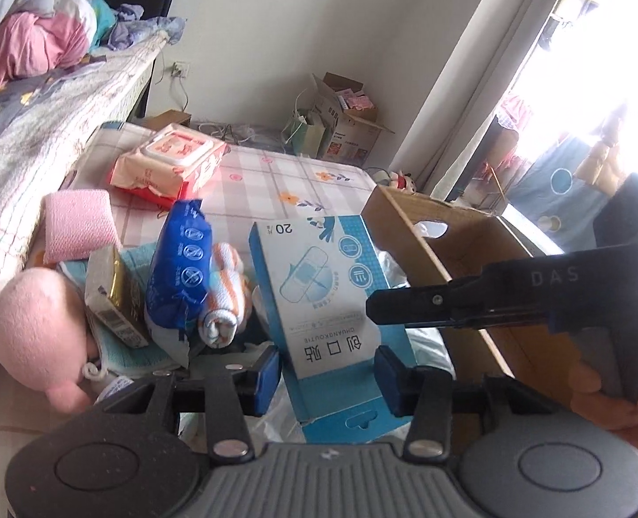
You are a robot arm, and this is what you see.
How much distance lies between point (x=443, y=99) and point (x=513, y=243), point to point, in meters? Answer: about 1.343m
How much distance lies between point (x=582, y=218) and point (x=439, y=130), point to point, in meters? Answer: about 1.265m
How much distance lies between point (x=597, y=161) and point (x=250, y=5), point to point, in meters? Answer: about 2.101m
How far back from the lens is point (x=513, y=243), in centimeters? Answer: about 49.7cm
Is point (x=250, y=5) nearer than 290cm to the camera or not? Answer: yes
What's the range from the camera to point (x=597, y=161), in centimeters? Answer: about 130.9cm
